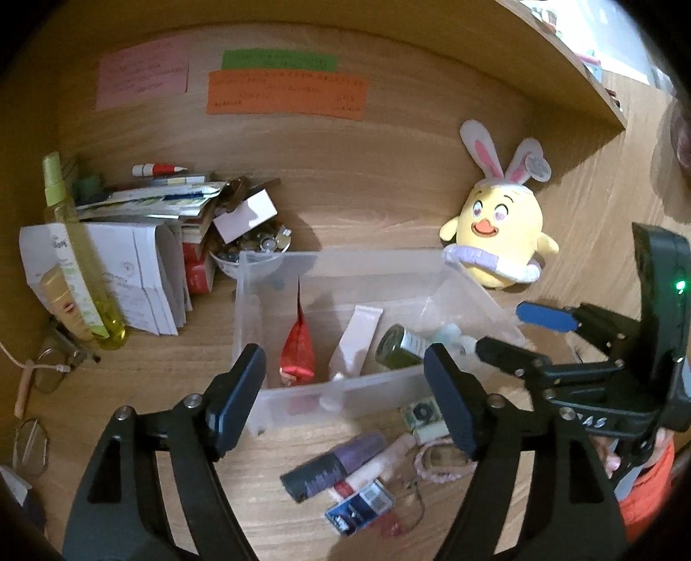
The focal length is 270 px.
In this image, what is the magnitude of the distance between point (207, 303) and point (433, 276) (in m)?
0.299

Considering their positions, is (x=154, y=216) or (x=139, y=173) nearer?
(x=154, y=216)

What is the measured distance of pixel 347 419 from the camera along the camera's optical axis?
0.214 meters

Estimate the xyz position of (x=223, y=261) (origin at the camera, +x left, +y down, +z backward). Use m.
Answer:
(0.141, -0.021, -0.285)

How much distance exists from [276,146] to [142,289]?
0.791ft

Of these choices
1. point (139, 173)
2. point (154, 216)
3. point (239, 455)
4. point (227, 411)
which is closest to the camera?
point (227, 411)

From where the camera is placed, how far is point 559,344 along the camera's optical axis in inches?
12.35

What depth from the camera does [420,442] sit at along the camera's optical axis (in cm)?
19.0

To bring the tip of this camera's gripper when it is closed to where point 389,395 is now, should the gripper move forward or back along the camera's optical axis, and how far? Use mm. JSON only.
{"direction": "forward", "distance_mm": 66}

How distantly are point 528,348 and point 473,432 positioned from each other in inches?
13.32

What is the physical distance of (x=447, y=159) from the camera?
38.7 centimetres

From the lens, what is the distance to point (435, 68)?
11.21 inches

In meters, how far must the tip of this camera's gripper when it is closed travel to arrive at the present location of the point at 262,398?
0.065

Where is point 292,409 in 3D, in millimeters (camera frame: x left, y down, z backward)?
(38, 92, -170)

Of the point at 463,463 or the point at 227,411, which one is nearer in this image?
the point at 227,411

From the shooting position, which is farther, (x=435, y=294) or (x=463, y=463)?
(x=435, y=294)

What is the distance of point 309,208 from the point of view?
38.3 cm

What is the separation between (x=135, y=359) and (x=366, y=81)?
0.443 m

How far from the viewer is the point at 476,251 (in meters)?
0.353

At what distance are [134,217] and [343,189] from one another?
286 mm

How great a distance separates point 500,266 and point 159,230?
40.8cm

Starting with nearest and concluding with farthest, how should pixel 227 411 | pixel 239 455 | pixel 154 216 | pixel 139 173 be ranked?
pixel 227 411, pixel 239 455, pixel 154 216, pixel 139 173

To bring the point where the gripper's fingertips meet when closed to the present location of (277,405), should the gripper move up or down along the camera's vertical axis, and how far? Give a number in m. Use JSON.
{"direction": "down", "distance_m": 0.049}

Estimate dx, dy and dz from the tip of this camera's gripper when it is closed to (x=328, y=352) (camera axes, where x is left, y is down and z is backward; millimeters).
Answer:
(17, 42, -141)

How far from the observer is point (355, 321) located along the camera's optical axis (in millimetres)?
299

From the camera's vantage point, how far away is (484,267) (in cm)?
34.6

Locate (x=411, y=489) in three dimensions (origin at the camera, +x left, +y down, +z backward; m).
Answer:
(-0.054, 0.172, -0.162)
